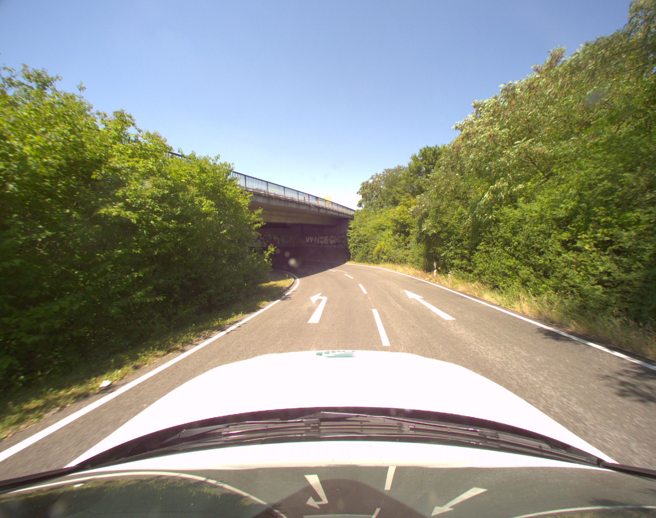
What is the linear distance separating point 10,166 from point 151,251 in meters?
2.45

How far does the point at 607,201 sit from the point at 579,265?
1.48m

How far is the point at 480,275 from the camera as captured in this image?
983 cm

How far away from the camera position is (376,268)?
22415 millimetres

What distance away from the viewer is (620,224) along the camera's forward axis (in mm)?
5079

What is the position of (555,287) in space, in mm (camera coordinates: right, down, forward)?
(5738, 765, 6313)

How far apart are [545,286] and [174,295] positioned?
10236 mm

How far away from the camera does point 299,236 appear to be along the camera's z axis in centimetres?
4572

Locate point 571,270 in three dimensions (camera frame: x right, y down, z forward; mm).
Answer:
(5587, 300, 5752)

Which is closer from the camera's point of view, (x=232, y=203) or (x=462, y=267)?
(x=232, y=203)

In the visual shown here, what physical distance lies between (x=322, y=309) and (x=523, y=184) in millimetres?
7884

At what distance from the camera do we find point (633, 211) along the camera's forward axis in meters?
4.75

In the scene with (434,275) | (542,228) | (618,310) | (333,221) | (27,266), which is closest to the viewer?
(27,266)

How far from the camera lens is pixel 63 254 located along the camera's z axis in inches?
169

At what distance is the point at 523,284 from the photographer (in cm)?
762

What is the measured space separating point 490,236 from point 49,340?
12053 millimetres

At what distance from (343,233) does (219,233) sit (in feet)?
104

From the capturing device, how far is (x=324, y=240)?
138 ft

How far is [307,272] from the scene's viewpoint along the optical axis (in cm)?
2334

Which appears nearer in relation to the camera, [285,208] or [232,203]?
[232,203]

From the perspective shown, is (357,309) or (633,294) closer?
(633,294)

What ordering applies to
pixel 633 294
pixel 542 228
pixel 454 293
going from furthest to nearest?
pixel 454 293 > pixel 542 228 > pixel 633 294

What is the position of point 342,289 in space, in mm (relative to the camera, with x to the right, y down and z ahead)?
(490, 1505, 11690)
